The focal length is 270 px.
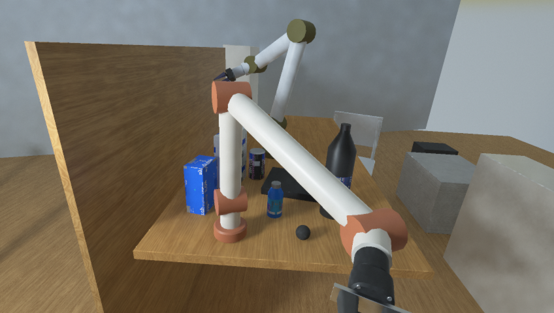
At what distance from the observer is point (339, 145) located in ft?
2.624

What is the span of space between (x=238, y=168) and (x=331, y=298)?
1.390 ft

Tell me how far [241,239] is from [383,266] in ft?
1.594

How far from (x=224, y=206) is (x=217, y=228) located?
0.087 metres

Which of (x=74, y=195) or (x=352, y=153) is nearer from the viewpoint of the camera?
(x=74, y=195)

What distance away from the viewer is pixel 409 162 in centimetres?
257.6

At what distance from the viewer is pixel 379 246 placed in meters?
0.372

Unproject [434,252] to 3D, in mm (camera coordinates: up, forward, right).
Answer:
(-720, 2006, 1178)

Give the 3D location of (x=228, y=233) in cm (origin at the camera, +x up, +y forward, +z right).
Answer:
(-21.1, 73.2, -13.3)

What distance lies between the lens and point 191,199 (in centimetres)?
84.8

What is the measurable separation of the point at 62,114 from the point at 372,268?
2.215ft

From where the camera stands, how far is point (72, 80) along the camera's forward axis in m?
0.603

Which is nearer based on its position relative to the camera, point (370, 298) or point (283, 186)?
point (370, 298)

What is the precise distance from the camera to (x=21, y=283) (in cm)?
155.1

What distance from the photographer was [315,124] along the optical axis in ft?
6.568

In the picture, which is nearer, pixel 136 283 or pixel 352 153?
pixel 352 153

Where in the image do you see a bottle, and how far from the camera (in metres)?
[275,200], 0.843 metres

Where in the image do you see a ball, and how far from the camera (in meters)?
[302, 232], 0.754 meters

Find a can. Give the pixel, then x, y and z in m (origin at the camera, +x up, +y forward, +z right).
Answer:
(257,163), at (-0.030, 1.077, -0.080)

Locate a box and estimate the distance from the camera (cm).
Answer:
(200, 184), 81.9 cm

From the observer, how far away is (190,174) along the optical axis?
0.815 m
